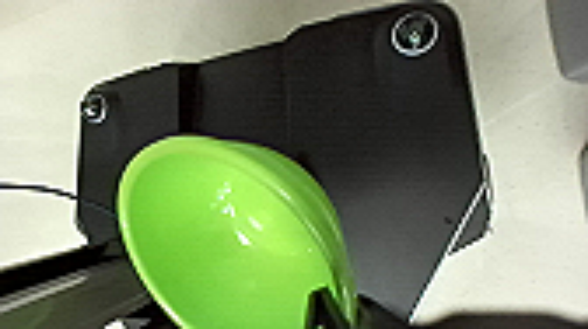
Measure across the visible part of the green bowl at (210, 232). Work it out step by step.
Real size ≈ 11.3 cm
Edges: (120, 232), (341, 232)
Size in pixels = 341 − 120 = 221 px
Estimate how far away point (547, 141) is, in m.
0.592
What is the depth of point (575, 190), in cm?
57.9
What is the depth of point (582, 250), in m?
0.575
